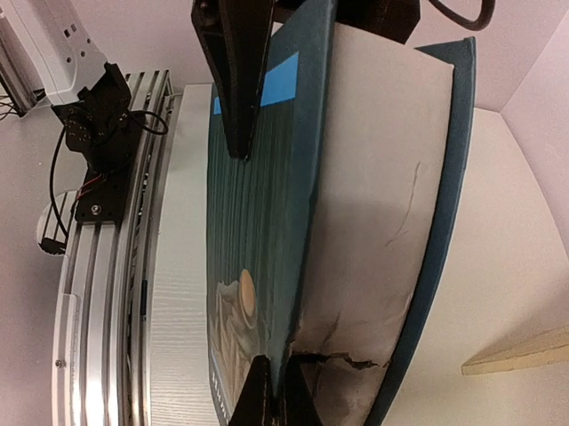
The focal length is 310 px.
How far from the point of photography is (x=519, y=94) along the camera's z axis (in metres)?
0.515

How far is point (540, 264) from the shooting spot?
1.264 feet

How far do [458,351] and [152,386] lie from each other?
1.206 feet

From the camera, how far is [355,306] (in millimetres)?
76

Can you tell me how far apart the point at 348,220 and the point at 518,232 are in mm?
526

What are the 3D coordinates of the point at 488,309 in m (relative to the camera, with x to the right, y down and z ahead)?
(0.295, 0.134, 0.345)

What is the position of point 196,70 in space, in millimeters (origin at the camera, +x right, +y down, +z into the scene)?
(-144, -253, 487)

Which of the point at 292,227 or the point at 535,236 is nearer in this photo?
the point at 292,227

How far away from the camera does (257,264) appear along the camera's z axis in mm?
95

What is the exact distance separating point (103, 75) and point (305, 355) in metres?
0.338

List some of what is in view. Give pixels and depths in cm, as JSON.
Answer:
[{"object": "dark blue Humor book", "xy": [267, 231], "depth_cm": 8.6}]

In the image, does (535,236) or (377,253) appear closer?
(377,253)

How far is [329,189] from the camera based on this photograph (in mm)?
66

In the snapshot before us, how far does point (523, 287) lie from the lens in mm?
363

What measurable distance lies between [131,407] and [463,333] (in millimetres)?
411

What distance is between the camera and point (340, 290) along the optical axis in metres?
0.073

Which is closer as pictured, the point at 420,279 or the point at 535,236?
the point at 420,279

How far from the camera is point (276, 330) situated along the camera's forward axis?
0.078m
